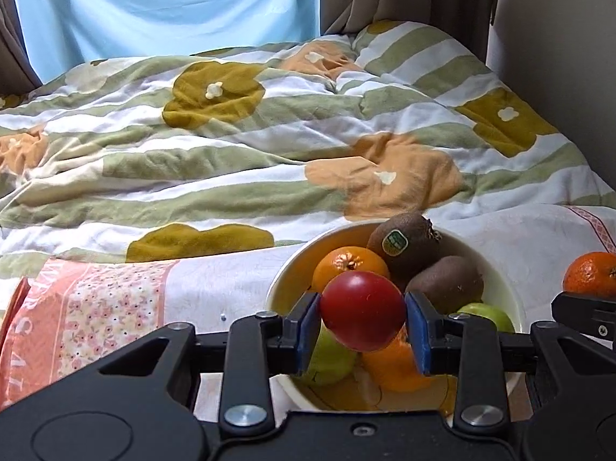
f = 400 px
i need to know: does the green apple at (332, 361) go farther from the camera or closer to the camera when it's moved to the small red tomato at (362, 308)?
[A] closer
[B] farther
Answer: A
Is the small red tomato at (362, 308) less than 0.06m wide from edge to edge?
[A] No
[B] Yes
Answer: B
